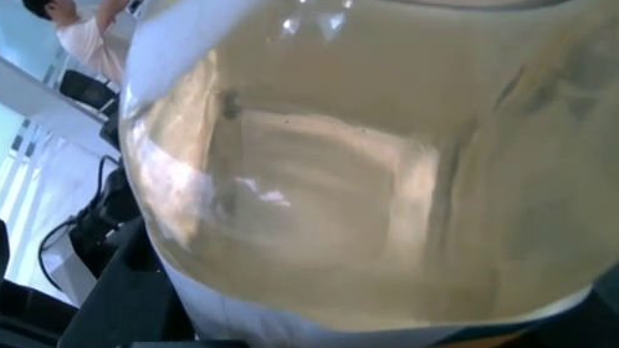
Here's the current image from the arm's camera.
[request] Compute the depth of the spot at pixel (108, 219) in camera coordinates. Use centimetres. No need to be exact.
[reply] around 58 cm
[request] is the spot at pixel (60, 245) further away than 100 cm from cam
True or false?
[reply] false
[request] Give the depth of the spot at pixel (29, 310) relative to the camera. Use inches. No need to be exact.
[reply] around 11 in
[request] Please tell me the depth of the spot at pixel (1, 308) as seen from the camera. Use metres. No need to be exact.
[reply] around 0.25 m
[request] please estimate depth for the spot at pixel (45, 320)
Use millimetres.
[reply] around 277 mm
